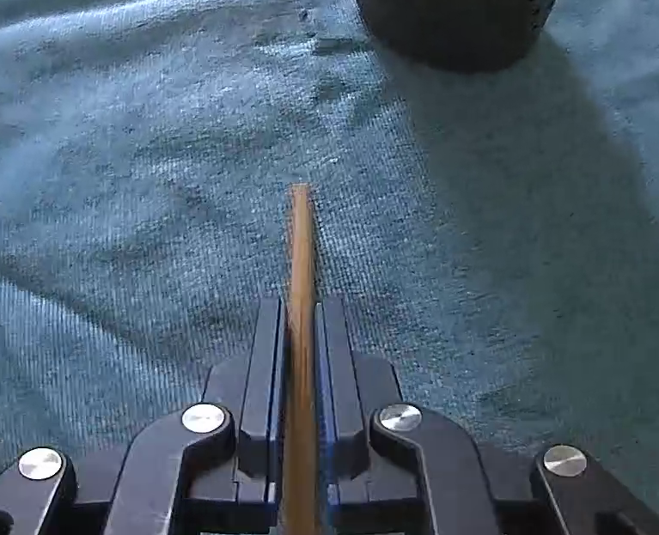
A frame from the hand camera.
Based on this photo, what's the distance between the surface at x=475, y=58 and the surface at x=477, y=14?
20 mm

From where this photo was taken, how far away is the thin wooden stick near x=301, y=240?
136 mm

Give me the depth of the blue towel near x=100, y=86.
159 mm

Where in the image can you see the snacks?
Not in the image

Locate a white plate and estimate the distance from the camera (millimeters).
Not in the image

